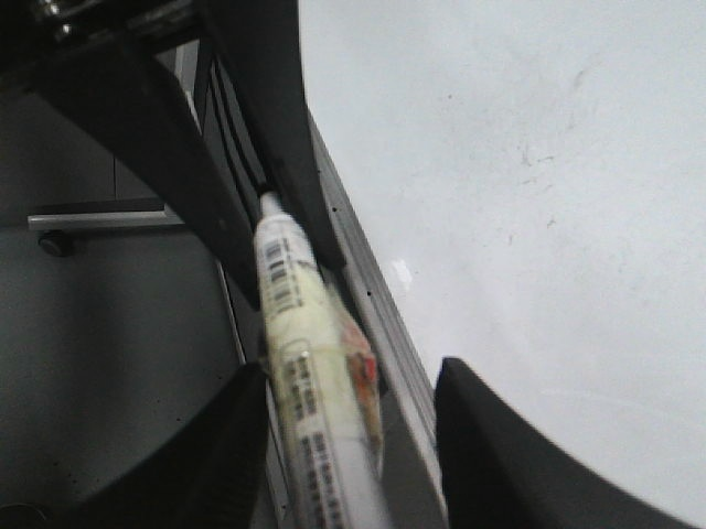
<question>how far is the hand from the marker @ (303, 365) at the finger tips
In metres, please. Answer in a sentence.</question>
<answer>The gap from the gripper tips to the marker @ (303, 365) is around 0.028 m.</answer>
